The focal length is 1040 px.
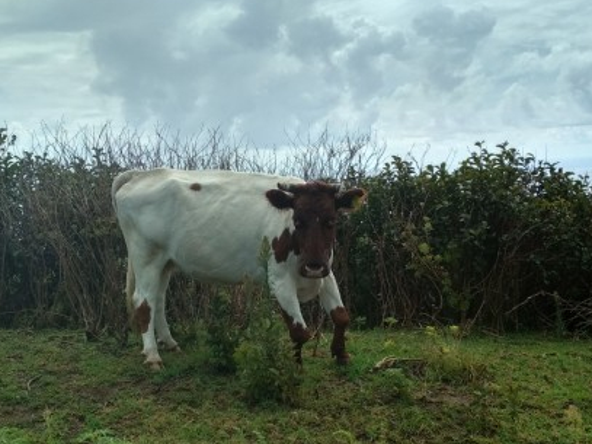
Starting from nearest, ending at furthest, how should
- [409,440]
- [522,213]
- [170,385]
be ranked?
[409,440], [170,385], [522,213]

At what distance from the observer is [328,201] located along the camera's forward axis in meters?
9.04

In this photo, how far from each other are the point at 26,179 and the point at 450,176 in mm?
5789

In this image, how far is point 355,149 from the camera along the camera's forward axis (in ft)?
45.9

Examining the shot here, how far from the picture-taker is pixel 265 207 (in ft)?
31.9

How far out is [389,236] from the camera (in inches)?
494

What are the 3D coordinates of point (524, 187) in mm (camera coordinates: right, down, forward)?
(2713, -413, 12453)

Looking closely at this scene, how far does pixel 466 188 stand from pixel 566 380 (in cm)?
377

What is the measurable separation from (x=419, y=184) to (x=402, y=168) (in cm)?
38

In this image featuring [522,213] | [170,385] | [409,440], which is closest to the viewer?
[409,440]

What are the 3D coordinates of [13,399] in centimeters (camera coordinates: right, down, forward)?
(-242, 152, 884)

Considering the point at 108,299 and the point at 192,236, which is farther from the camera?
the point at 108,299

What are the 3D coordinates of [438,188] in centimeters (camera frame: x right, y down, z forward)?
(172, -40, 1263)

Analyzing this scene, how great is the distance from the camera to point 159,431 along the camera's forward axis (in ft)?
26.0

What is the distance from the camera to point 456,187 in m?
12.5

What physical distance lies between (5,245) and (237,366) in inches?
241

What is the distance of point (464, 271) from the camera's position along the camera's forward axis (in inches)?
484

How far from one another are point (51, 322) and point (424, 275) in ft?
15.7

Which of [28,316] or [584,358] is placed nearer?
[584,358]

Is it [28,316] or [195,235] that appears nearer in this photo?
[195,235]

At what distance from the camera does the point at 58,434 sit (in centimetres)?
794

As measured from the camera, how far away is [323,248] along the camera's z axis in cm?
888

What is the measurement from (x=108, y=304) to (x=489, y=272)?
176 inches
